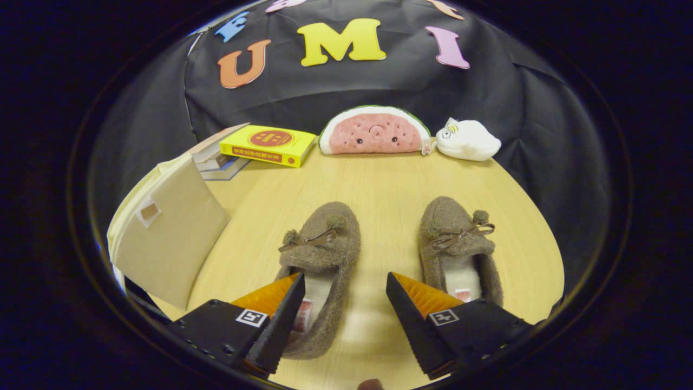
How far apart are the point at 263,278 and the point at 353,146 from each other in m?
0.40

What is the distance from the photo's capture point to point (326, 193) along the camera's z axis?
0.35m

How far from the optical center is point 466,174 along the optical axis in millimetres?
383

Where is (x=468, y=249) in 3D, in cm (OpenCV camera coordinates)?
(12.4, 6.4, 14.6)

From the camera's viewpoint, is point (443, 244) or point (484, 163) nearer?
point (443, 244)

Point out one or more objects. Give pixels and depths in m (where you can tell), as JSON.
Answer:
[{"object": "white plush", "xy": [468, 141], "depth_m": 0.371}, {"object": "watermelon plush", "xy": [373, 132], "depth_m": 0.415}, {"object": "yellow book", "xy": [268, 145], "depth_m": 0.417}, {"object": "beige storage box", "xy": [168, 227]}, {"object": "wooden table", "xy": [379, 184], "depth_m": 0.359}]

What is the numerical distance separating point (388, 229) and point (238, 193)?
356mm

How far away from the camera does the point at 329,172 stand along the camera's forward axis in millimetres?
410

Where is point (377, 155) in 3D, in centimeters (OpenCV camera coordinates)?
(7.2, -13.2, 46.7)

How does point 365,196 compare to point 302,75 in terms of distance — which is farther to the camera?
point 302,75

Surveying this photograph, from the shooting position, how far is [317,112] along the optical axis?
660mm

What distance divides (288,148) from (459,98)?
75.2 centimetres

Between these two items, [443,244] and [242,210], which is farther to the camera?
[242,210]

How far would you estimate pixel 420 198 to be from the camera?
31.9cm

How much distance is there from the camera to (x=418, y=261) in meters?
0.21

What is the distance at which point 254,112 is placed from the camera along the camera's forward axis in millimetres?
640

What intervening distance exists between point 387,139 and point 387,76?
40.7 cm

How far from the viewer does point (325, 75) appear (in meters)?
0.54
